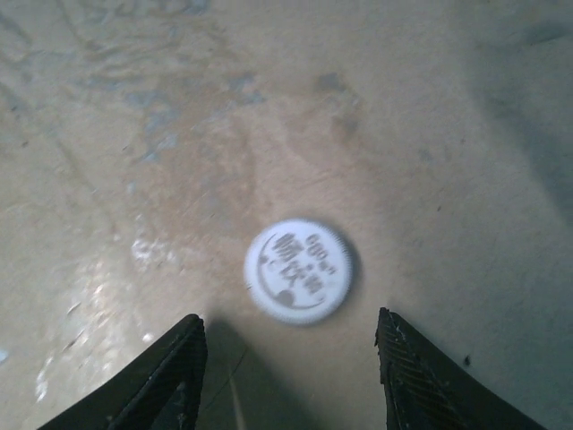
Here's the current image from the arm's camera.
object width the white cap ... 1.3 inches
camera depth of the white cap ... 4.2 inches
